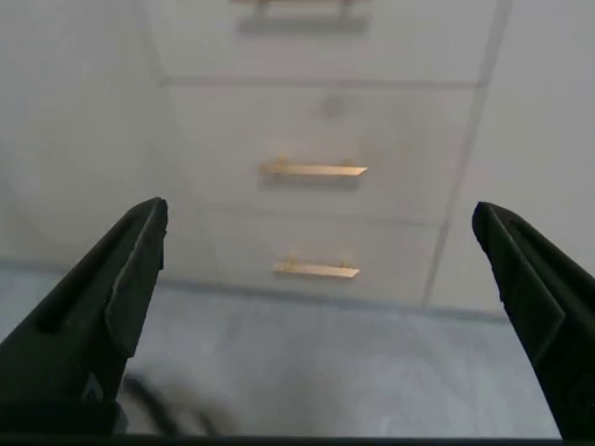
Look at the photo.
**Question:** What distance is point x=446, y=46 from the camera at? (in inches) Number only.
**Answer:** 17.9

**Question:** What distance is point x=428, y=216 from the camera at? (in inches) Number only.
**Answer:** 25.3

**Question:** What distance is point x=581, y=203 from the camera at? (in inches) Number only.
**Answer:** 22.7

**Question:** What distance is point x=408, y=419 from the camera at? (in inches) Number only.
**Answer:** 28.1

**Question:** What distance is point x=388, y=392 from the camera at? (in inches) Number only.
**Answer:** 29.5

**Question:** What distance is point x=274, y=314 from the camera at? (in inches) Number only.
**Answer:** 34.6

